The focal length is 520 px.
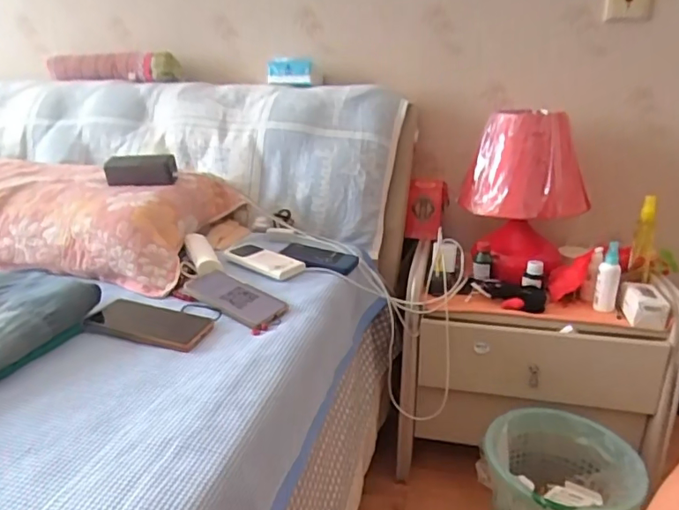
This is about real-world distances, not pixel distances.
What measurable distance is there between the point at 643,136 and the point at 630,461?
0.686 m

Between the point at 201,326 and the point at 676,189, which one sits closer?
the point at 201,326

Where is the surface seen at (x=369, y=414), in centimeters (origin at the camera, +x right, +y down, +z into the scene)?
(5.8, 30.5, 98.7)

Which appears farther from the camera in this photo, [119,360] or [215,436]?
[119,360]

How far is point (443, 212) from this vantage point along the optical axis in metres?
1.345

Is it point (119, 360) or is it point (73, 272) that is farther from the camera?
point (73, 272)

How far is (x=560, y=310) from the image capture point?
98.5cm

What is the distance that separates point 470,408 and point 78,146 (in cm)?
111.1

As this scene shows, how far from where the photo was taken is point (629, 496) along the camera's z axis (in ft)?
2.569

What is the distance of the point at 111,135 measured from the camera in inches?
49.79

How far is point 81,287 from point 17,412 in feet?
0.690

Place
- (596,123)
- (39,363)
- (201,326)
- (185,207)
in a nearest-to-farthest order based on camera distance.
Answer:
(39,363), (201,326), (185,207), (596,123)

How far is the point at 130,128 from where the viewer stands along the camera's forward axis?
125.7cm

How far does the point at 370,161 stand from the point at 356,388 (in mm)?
479

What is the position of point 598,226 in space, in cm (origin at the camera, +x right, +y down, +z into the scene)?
(60.1, -6.7, 119.8)

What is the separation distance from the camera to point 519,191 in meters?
1.019

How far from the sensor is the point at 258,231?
3.657 ft

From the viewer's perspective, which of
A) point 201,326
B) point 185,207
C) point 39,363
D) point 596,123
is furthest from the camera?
point 596,123

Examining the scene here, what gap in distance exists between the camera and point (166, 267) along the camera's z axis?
864 millimetres

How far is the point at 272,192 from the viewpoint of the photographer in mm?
1165

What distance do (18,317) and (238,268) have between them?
0.351 m

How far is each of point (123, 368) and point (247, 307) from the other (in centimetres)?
19.7

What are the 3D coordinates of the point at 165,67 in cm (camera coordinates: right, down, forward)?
(-46.3, -49.8, 136.9)
